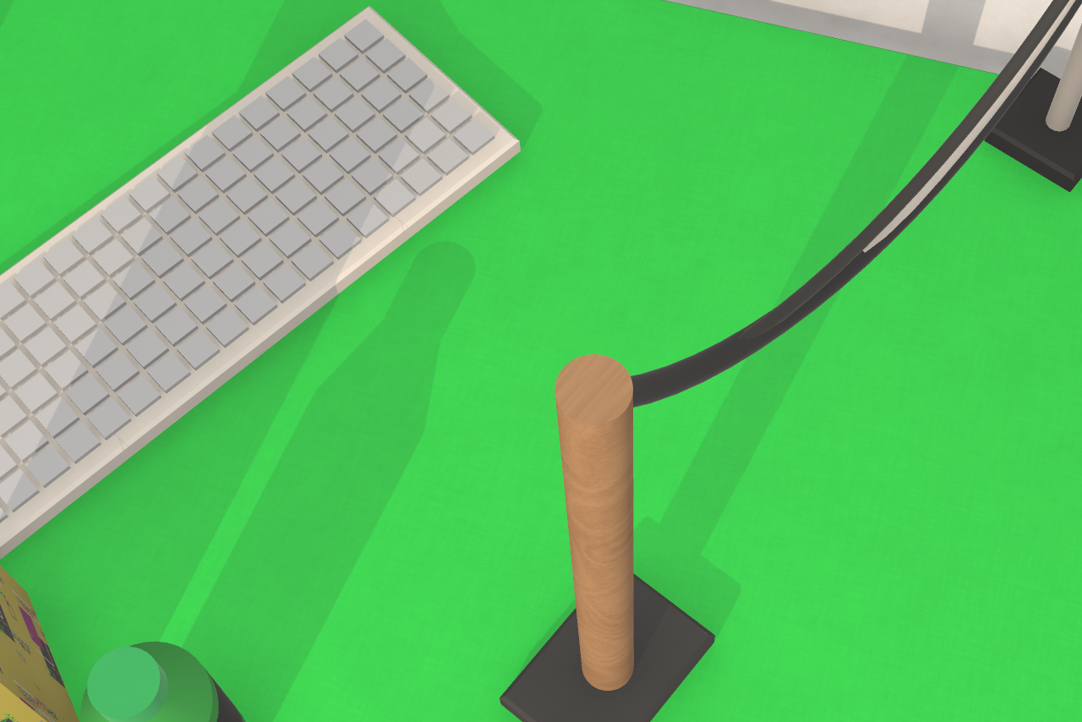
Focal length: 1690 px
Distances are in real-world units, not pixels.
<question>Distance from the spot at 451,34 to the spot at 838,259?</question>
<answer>Estimated: 367 mm.</answer>
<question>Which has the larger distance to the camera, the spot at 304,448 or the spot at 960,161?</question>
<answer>Farther: the spot at 304,448</answer>
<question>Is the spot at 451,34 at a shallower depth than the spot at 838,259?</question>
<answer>nope</answer>
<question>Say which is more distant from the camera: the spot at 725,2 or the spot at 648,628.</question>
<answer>The spot at 725,2 is farther.</answer>
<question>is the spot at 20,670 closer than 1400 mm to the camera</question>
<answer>yep</answer>
